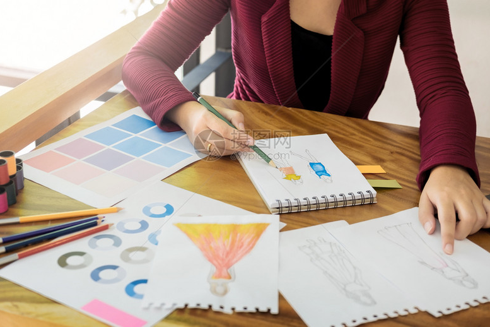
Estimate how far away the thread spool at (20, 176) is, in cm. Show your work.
Edge pixels: (19, 164), (20, 190)
Physical size ≈ 4.1 cm
Apparent size = sqrt((20 - 19)^2 + (190 - 164)^2) = 26 px
Focal length ≈ 440 px
Distance from the camera = focal length * physical size / apparent size = 440 * 4.1 / 26 = 69.4 cm
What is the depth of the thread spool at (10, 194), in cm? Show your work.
Edge pixels: (6, 183), (15, 203)
Physical size ≈ 3.5 cm
Apparent size = sqrt((15 - 6)^2 + (203 - 183)^2) = 22 px
Distance from the camera = focal length * physical size / apparent size = 440 * 3.5 / 22 = 70.0 cm
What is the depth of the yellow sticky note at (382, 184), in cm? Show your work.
Edge pixels: (369, 183), (400, 184)
Physical size ≈ 5.7 cm
Apparent size = sqrt((400 - 369)^2 + (184 - 183)^2) = 31 px
Distance from the camera = focal length * physical size / apparent size = 440 * 5.7 / 31 = 80.9 cm
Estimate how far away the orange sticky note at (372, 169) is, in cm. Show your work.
Edge pixels: (358, 169), (383, 169)
Physical size ≈ 4.9 cm
Apparent size = 383 - 358 = 25 px
Distance from the camera = focal length * physical size / apparent size = 440 * 4.9 / 25 = 86.2 cm
